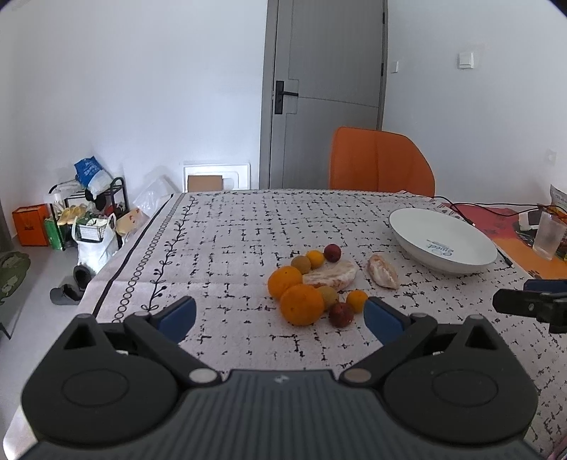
Operator: Quick one: depth of the spot at (354, 83)?
A. 3.42 m
B. 1.57 m
Robot: B.
Operator: Quick one: depth of the white bowl at (442, 240)?
A. 0.19 m
B. 0.42 m
C. 0.91 m
Robot: B.
Operator: Quick one: depth of the spot at (109, 244)?
A. 1.38 m
B. 0.54 m
C. 2.21 m
D. 0.87 m
Robot: A.
Operator: Quick one: depth of the spot at (356, 313)?
A. 0.79 m
B. 1.38 m
C. 0.26 m
D. 0.46 m
Robot: C.
Operator: Quick one: depth of the spot at (118, 64)?
A. 2.12 m
B. 1.26 m
Robot: B.
Operator: Quick one: depth of the spot at (200, 264)?
A. 0.17 m
B. 0.59 m
C. 0.32 m
Robot: C.
Operator: Any idea how far the spot at (200, 264) is from the white bowl at (442, 240)?
A. 0.41 m
B. 0.27 m
C. 0.61 m
D. 0.18 m
Robot: A.
Operator: At what distance from the camera does the spot at (417, 114) appear?
A. 0.87 m
B. 1.30 m
Robot: B.
